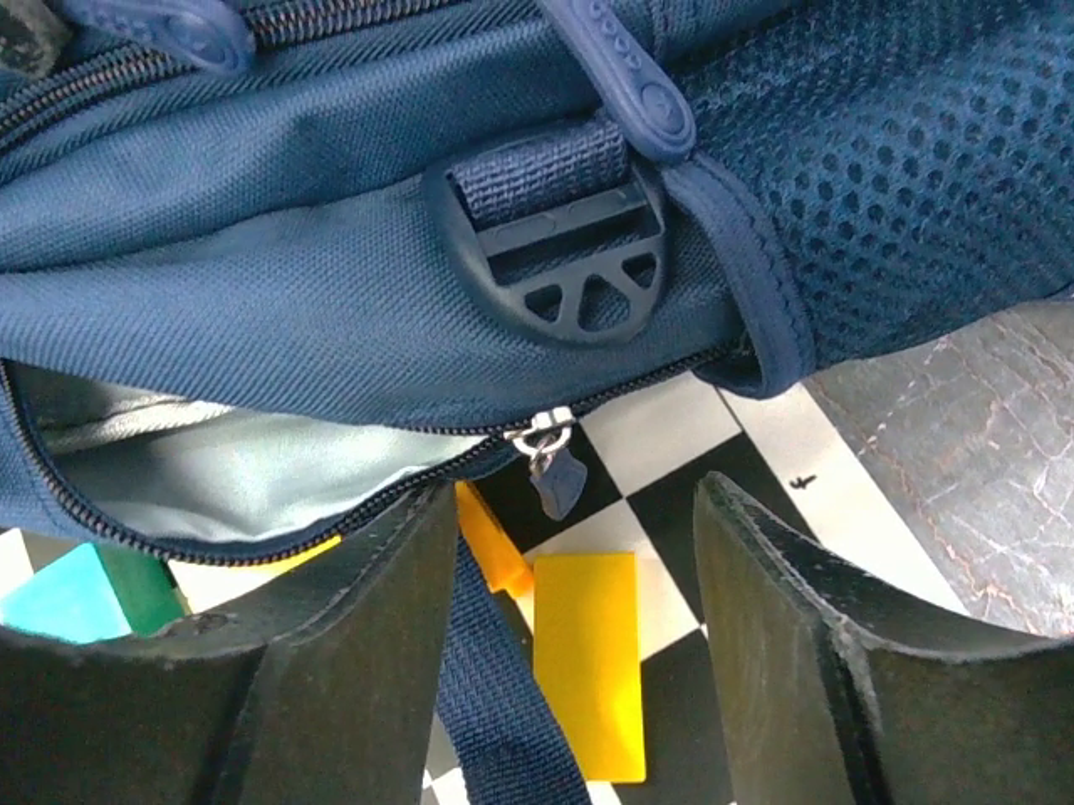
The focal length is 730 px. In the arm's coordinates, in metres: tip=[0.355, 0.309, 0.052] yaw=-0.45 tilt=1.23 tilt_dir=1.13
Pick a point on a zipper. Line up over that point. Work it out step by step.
Zipper: pixel (104, 529)
Going straight down, the gripper lands at: (582, 524)
Gap right in the picture ≈ -0.083 m
Gap up in the picture ≈ -0.012 m
Picture right, in the arm's axes = (cos(yaw), sin(yaw)) = (cos(-0.45), sin(-0.45)) = (0.900, -0.435)
Picture up, in the arm's axes = (-sin(yaw), cos(yaw)) = (0.435, 0.900)
Move = gap right × picture right + gap up × picture up = -0.083 × (0.900, -0.435) + (-0.012) × (0.435, 0.900) = (-0.080, 0.025) m
Goal = tip + move = (0.355, 0.309) + (-0.080, 0.025) = (0.275, 0.334) m
Length of the move = √((-0.080)² + 0.025²) = 0.084 m
Lined up before the move (within 0.02 m)? 0.084 ≥ 0.02, so no
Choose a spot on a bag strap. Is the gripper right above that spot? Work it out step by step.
Bag strap: pixel (500, 725)
Going straight down, the gripper lands at: (582, 524)
Gap right in the picture ≈ -0.017 m
Gap up in the picture ≈ -0.047 m
Picture right, in the arm's axes = (cos(yaw), sin(yaw)) = (cos(-0.45), sin(-0.45)) = (0.900, -0.435)
Picture up, in the arm's axes = (-sin(yaw), cos(yaw)) = (0.435, 0.900)
Move = gap right × picture right + gap up × picture up = -0.017 × (0.900, -0.435) + (-0.047) × (0.435, 0.900) = (-0.036, -0.035) m
Goal = tip + move = (0.355, 0.309) + (-0.036, -0.035) = (0.319, 0.274) m
Length of the move = √((-0.036)² + (-0.035)²) = 0.050 m
Lined up (within 0.02 m)? 0.050 ≥ 0.02, so no
